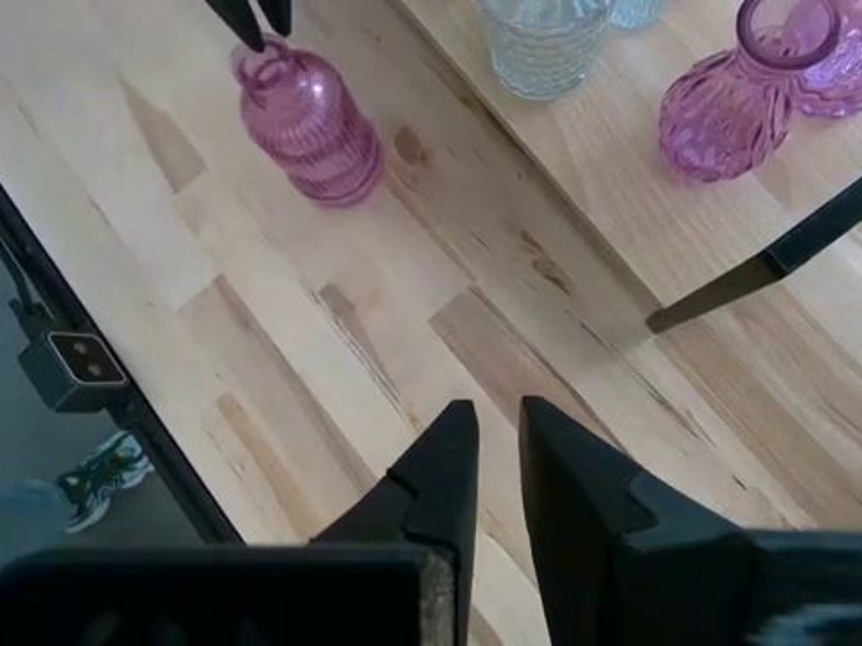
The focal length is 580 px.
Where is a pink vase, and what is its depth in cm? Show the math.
Location: (307, 124)
Opposite edges: (263, 149), (348, 96)
Apparent span = √((348 − 263)² + (149 − 96)²) = 100 px
Physical span ≈ 5.5 cm
Depth = focal length × physical span ÷ apparent span = 580 × 5.5 ÷ 100 = 31.9 cm
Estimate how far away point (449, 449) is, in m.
0.082
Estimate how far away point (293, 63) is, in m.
0.287
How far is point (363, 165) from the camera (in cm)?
36.0
